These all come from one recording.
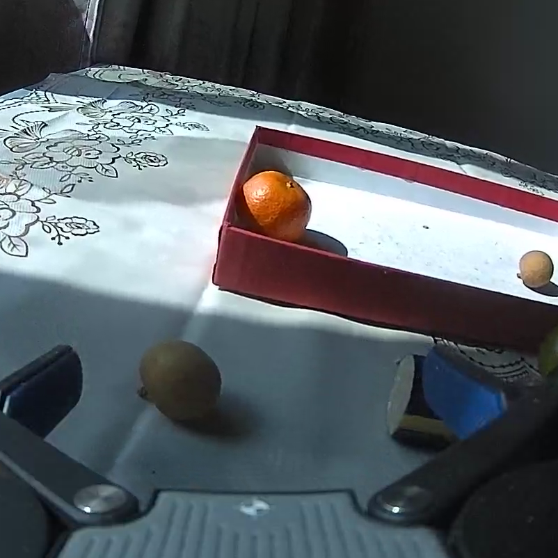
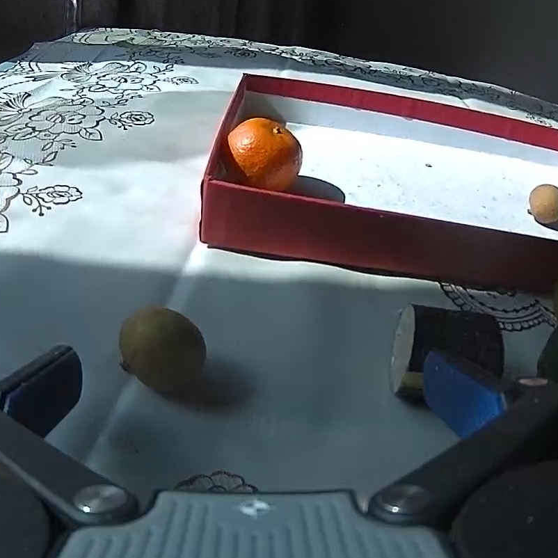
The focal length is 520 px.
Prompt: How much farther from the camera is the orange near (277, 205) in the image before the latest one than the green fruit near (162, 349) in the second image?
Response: 0.124 metres

